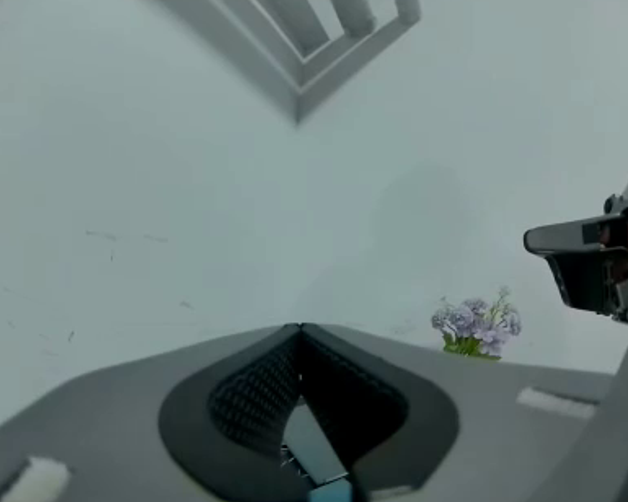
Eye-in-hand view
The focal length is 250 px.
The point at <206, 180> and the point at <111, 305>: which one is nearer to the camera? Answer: the point at <111, 305>
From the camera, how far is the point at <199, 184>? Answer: 519 mm
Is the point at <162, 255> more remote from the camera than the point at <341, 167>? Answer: no
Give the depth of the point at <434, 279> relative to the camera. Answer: 657 mm
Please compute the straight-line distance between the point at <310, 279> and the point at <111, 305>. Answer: 575 mm
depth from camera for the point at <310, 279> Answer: 825 mm
